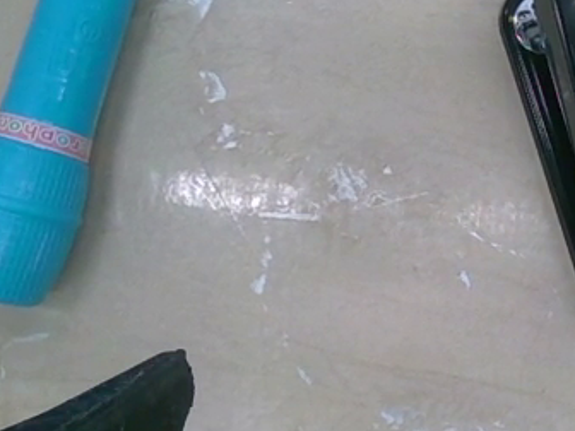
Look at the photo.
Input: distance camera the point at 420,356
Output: 318 millimeters.
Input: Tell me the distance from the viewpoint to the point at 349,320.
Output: 323 millimeters.
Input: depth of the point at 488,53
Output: 322 millimeters.
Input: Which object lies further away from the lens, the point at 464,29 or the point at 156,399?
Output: The point at 464,29.
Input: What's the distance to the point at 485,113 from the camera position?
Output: 321 millimeters.
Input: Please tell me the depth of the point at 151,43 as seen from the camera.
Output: 340 millimeters.
